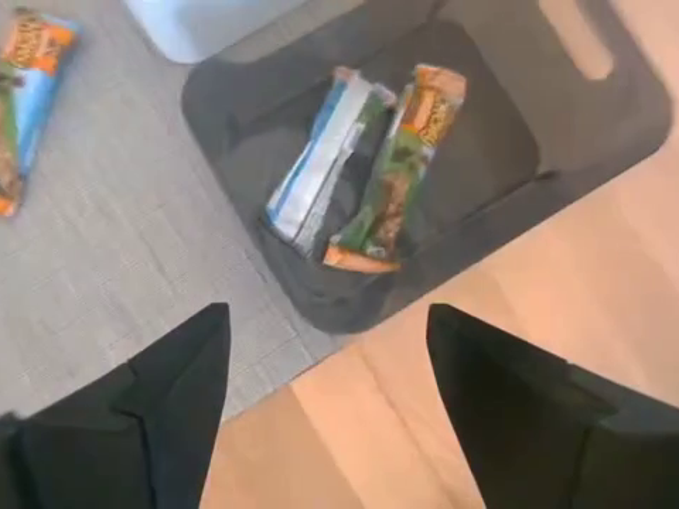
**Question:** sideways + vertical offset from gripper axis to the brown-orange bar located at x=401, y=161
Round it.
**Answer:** right by 6 centimeters, up by 1 centimeter

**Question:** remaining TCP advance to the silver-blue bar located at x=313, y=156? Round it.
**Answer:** 17 centimeters

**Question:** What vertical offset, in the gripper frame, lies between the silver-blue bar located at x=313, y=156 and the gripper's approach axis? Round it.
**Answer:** up by 2 centimeters

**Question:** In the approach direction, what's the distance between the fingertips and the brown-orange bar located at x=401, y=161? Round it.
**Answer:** 17 centimeters

